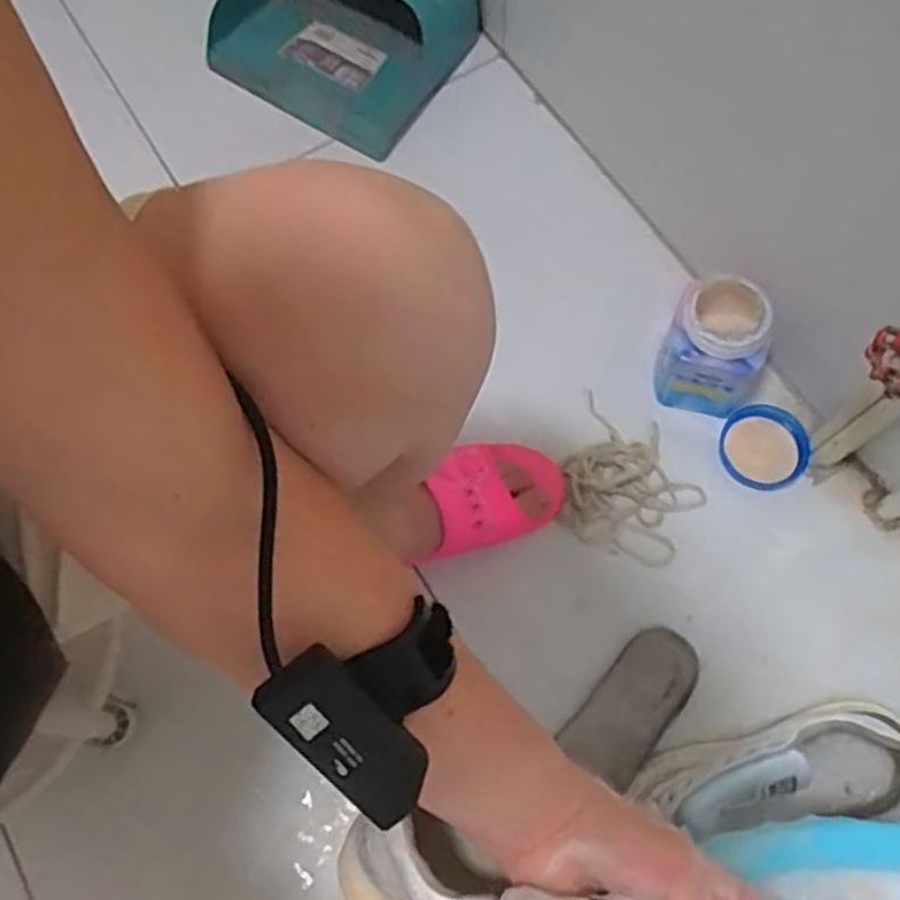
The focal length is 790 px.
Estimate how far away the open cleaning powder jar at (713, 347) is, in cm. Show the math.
Opposite edges: (718, 275), (718, 419)
True size ≈ 12.7 cm
Size in the image = 419 − 275 = 144 px
Depth = focal length × true size / size in the image = 790 × 12.7 / 144 = 69.7 cm
